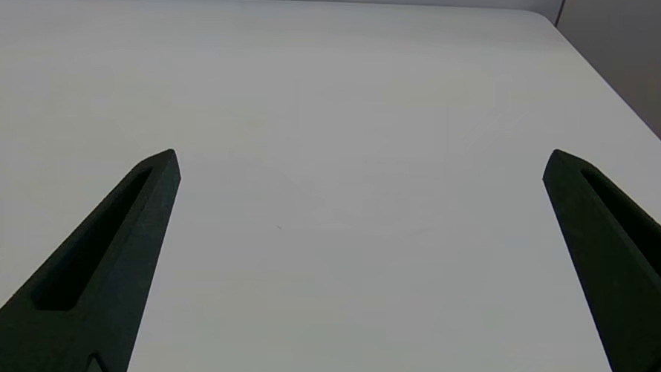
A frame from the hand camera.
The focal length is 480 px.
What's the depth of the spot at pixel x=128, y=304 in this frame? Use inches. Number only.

3.7

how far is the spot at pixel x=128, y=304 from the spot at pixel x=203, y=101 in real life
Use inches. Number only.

14.7

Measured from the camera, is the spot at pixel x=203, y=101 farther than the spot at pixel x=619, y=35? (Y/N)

N

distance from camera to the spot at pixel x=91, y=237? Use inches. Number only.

3.7

